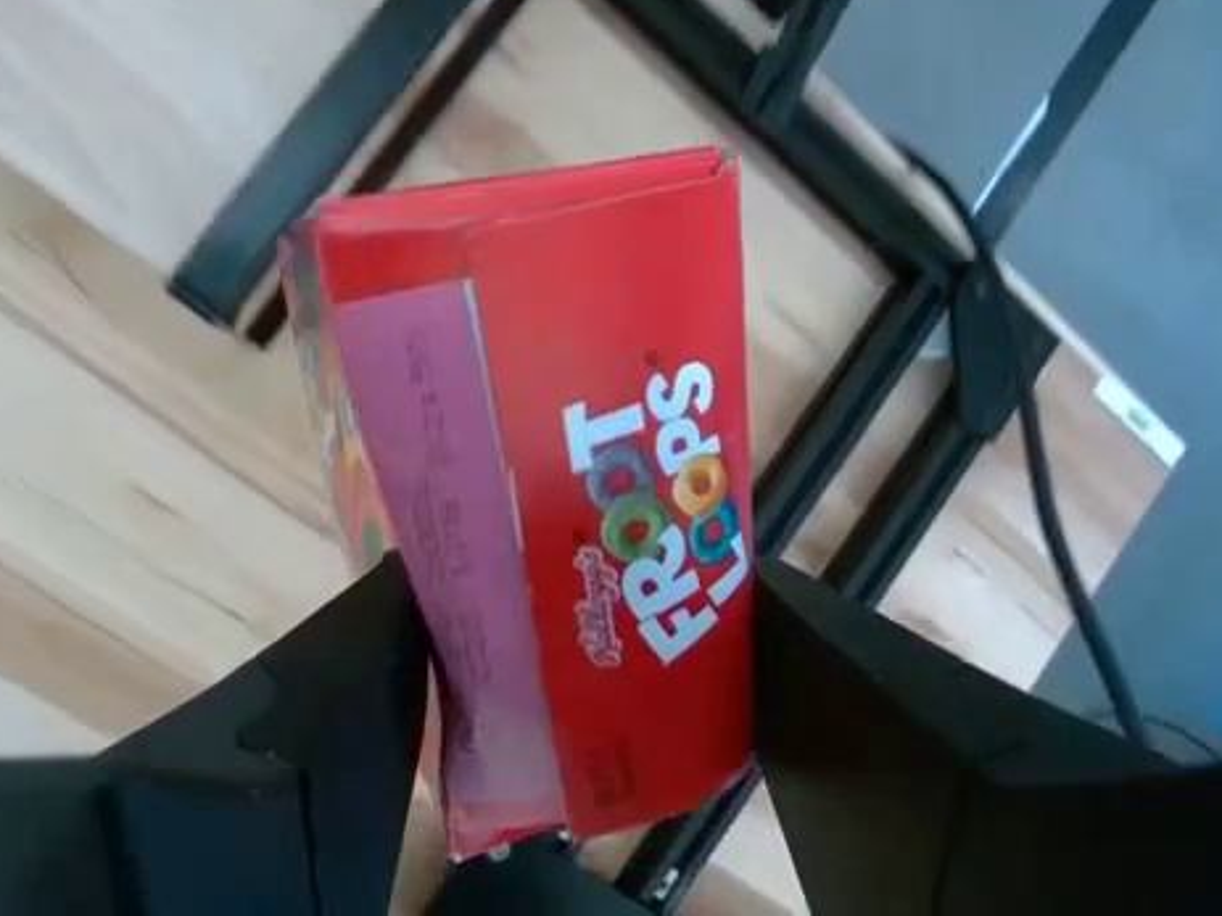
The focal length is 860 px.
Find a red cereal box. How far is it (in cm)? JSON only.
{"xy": [521, 304], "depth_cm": 7.6}
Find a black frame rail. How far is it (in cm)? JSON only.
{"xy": [748, 80], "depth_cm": 36.0}
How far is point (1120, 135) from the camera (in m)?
1.324
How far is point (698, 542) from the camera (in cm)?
8.6
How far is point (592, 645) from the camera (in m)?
0.084
